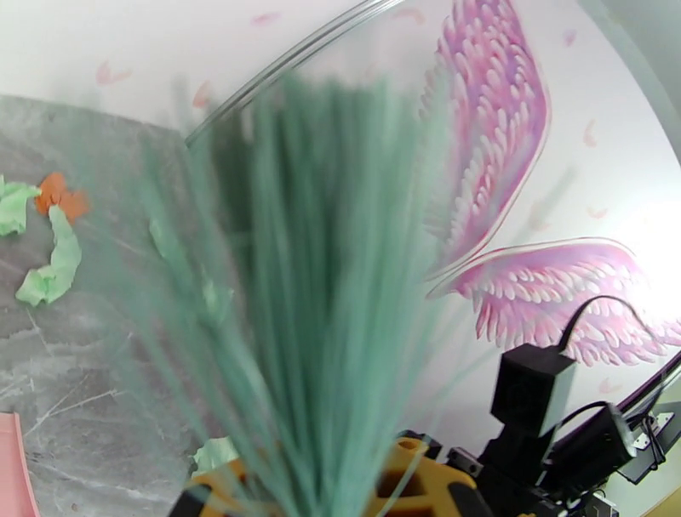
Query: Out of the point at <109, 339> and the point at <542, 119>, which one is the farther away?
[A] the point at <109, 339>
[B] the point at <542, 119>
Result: [B] the point at <542, 119>
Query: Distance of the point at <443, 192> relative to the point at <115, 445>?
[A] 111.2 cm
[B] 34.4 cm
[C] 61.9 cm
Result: [C] 61.9 cm
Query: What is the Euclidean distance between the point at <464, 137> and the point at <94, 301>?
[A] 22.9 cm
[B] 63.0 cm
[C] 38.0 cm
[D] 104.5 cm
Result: [B] 63.0 cm
